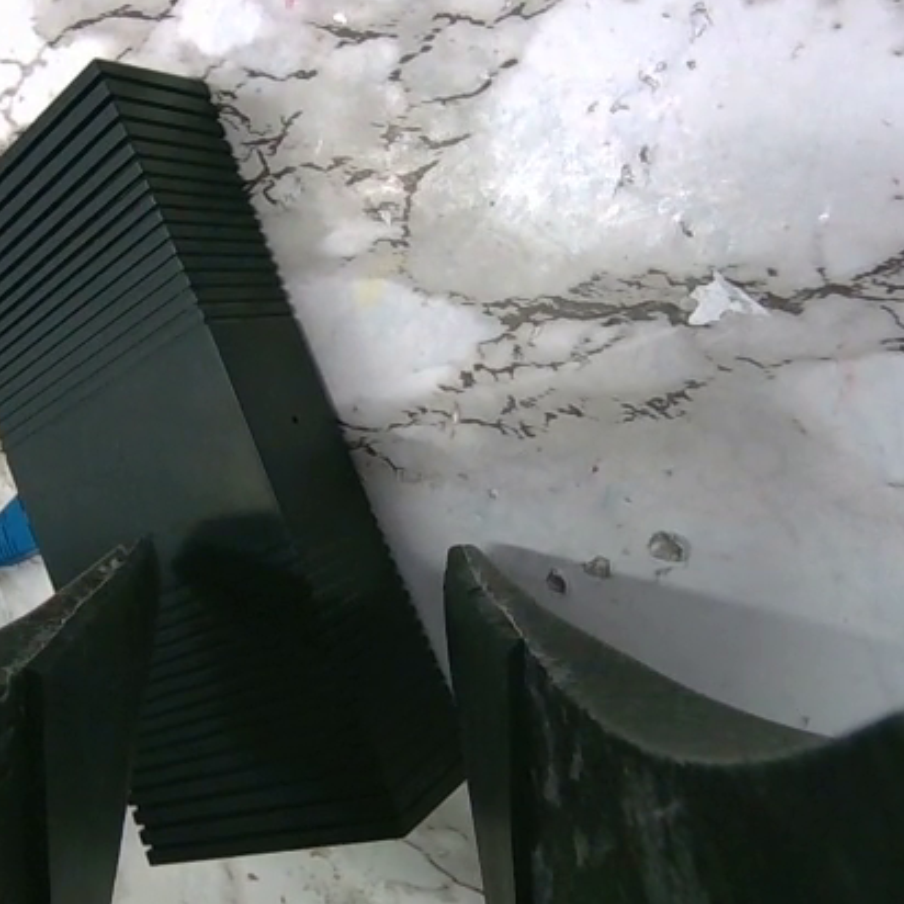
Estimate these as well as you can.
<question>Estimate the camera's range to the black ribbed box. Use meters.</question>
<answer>0.154 m.</answer>
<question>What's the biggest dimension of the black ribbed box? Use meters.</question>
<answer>0.137 m.</answer>
